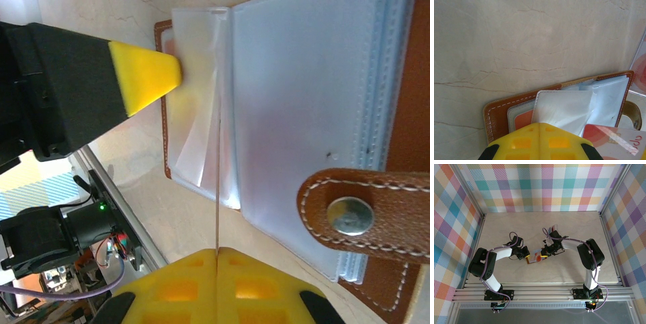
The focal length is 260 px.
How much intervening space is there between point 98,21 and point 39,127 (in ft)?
0.54

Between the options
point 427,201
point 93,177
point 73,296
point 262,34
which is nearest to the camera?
point 427,201

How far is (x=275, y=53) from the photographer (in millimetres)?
89

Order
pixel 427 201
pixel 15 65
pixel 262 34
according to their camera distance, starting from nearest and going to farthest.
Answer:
pixel 427 201 < pixel 262 34 < pixel 15 65

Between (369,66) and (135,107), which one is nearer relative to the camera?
(369,66)

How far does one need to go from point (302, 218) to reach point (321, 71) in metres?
0.04

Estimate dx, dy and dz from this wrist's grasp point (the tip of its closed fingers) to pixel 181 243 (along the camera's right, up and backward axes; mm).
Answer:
(-30, -40, -156)

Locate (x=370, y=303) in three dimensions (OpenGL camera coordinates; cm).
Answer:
(5.5, -4.8, -9.0)

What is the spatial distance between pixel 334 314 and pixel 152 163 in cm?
21.0

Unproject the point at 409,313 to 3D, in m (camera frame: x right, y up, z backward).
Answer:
(0.061, -0.046, -0.081)

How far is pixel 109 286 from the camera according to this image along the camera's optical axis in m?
0.40

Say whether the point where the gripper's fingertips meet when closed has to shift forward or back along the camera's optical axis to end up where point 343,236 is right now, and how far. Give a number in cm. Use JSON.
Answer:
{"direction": "back", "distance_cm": 3.1}

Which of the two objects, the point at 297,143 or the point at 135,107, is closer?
the point at 297,143

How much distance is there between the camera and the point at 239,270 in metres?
0.07

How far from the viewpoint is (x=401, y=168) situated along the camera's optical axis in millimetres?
70

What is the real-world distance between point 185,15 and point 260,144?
0.07 meters

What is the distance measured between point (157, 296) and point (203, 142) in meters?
0.09

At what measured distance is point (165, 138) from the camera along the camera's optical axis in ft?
0.63

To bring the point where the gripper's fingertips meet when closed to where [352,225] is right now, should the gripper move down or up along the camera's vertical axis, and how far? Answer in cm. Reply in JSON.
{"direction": "up", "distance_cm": 2.1}

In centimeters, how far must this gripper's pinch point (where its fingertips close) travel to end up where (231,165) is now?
5.1

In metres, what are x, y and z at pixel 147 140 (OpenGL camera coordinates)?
(-0.058, 0.020, -0.238)

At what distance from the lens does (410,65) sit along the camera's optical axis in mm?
61

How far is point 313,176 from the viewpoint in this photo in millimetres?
62

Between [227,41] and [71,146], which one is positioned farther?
[71,146]

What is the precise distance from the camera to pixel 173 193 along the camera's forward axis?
229mm

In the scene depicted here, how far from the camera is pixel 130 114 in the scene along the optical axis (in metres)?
0.14

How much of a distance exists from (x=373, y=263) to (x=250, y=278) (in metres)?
0.04
